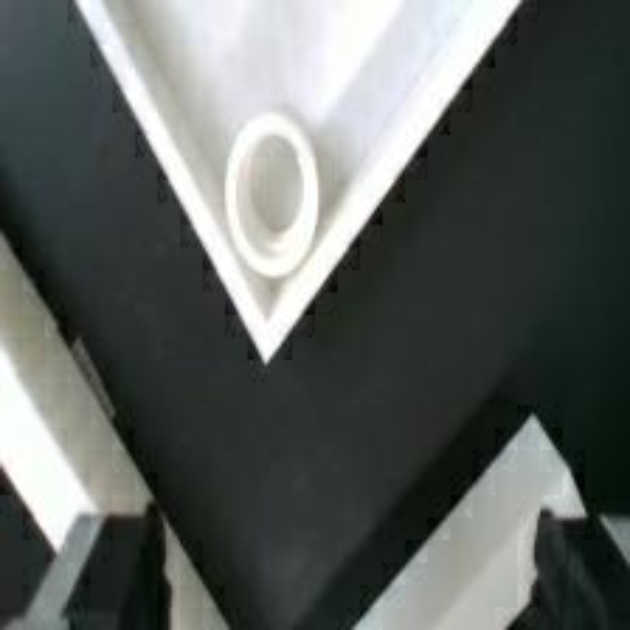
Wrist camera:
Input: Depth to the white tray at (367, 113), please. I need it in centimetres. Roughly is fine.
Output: 17 cm
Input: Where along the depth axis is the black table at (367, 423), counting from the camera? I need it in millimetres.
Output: 199 mm
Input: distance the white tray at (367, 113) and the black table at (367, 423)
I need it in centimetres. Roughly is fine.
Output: 8 cm
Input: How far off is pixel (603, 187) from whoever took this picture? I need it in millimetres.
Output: 183 mm
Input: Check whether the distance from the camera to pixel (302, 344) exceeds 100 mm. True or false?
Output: true
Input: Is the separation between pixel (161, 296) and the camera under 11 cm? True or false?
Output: false
